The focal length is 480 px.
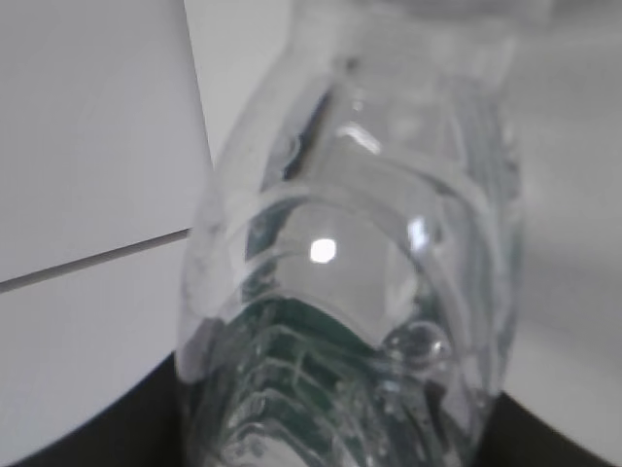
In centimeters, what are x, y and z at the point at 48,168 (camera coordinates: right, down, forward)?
(-19.1, -3.5, 35.1)

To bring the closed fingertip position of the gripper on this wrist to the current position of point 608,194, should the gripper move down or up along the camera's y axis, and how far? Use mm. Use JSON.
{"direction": "up", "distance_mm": 41}

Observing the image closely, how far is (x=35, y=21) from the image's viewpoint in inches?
13.31

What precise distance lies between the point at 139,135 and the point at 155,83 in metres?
0.046

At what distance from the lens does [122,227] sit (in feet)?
1.279

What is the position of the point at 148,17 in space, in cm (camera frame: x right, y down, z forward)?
(-13.2, -16.2, 39.0)

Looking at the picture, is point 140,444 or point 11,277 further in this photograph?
point 11,277

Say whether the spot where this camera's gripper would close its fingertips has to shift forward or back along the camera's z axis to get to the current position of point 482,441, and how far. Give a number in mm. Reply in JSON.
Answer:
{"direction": "back", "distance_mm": 48}

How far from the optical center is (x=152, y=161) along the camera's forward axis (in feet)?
1.316

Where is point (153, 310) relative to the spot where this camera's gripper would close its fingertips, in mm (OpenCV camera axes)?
(-140, 50, 298)

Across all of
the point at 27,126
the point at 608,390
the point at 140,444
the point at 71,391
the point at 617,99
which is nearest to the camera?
the point at 140,444

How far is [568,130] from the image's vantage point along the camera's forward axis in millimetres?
188

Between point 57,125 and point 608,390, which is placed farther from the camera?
point 57,125

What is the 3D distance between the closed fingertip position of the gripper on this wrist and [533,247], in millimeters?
134

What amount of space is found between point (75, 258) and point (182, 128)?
137mm

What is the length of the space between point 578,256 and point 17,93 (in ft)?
1.170

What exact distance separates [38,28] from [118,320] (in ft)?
0.750

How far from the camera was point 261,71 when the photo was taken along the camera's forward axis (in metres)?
0.336

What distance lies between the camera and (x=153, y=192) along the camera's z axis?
0.404 m

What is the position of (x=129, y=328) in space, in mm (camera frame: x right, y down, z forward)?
(-154, 94, 408)

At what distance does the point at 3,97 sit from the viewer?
33.0 cm

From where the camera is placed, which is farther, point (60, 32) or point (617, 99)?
point (60, 32)

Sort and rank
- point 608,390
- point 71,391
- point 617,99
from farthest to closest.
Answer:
point 71,391 > point 608,390 > point 617,99

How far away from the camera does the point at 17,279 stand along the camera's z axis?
0.346 meters

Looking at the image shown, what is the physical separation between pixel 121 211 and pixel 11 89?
0.373 feet

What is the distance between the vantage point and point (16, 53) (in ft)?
1.089

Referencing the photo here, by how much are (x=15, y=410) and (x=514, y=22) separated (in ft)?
1.340
